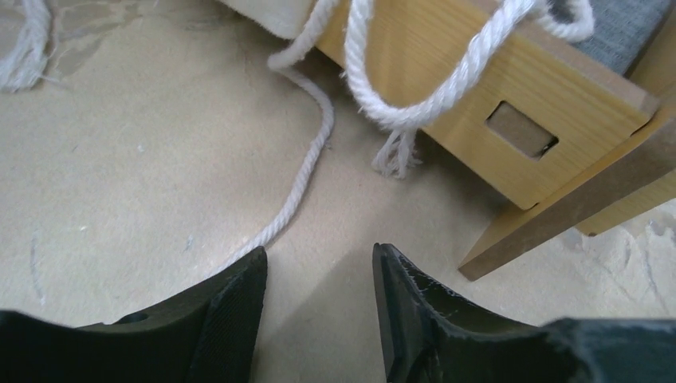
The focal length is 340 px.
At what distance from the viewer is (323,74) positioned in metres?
0.215

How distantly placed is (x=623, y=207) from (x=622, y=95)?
1.34 inches

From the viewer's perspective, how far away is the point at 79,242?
0.475 ft

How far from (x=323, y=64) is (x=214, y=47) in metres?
0.069

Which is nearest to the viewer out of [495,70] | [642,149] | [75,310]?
[642,149]

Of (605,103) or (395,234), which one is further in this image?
(395,234)

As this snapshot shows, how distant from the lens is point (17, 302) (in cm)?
13.1

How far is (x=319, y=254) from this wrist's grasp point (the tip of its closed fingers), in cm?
1.1

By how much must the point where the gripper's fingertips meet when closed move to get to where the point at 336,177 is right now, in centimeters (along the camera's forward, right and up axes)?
(3.2, 0.4, 3.3)

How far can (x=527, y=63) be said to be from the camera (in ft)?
0.317

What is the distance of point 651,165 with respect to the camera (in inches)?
3.18

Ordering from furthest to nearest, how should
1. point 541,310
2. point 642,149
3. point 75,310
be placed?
point 541,310 > point 75,310 > point 642,149

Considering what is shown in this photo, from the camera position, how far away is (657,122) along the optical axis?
81mm

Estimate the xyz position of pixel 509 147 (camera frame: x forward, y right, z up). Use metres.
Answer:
(0.116, 0.057, 0.016)

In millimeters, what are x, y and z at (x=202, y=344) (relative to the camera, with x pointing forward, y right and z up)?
(81, -33, -36)

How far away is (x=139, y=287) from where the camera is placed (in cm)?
14.0

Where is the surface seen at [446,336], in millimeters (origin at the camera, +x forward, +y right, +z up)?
(67, 20, -28)

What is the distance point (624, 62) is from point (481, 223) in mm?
90

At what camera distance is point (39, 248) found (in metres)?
0.141

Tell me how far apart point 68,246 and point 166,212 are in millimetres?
40

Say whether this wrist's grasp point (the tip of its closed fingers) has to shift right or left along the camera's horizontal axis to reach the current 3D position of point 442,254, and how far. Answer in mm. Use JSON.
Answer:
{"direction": "right", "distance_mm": 56}

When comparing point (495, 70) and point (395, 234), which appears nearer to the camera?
point (495, 70)

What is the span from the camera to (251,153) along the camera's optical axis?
0.179 m

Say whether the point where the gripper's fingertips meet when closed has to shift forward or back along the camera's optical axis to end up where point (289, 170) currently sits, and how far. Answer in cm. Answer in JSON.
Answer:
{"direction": "forward", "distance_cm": 3.0}

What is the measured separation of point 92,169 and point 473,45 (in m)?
0.172

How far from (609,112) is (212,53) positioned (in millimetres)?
204

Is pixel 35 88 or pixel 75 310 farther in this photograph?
pixel 35 88
